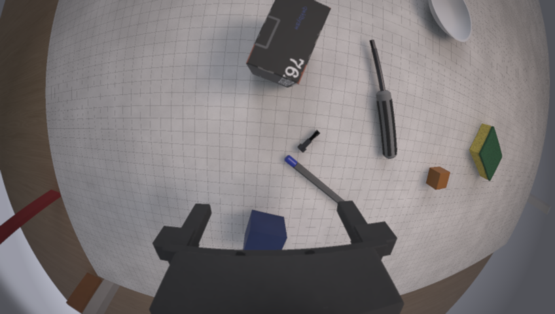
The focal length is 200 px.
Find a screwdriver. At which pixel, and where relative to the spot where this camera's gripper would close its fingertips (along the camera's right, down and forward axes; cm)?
[385, 110], offset (11.7, -8.8, 3.8)

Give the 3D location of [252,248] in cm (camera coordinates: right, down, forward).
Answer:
(-2.7, 10.0, 20.2)

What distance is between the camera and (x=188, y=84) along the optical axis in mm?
185

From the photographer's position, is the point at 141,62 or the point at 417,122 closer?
the point at 141,62

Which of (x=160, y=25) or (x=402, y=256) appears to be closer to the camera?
(x=160, y=25)

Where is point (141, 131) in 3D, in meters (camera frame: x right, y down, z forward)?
(-0.158, -0.030, 0.196)

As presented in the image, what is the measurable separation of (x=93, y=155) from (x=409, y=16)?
0.46m

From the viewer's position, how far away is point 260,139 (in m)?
0.21

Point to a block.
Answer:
(265, 231)

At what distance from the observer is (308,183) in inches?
8.92

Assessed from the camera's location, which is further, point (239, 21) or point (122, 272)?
point (122, 272)

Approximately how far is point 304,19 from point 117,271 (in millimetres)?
499

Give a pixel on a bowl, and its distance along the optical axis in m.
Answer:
(452, 17), 0.162 m

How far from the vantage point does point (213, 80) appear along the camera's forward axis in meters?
0.19

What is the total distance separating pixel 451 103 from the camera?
205 millimetres

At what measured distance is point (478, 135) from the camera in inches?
8.60

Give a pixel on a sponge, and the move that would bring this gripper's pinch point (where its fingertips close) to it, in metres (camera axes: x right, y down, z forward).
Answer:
(486, 151), offset (0.347, -0.049, 0.051)

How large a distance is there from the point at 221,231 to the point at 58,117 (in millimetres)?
321

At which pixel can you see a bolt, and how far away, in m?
(307,141), 0.204 m

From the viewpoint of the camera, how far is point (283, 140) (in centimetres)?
21.0

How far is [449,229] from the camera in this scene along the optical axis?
28.3cm

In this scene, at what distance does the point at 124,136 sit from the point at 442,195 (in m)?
0.47

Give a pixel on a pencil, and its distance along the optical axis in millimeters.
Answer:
(312, 178), 216 millimeters
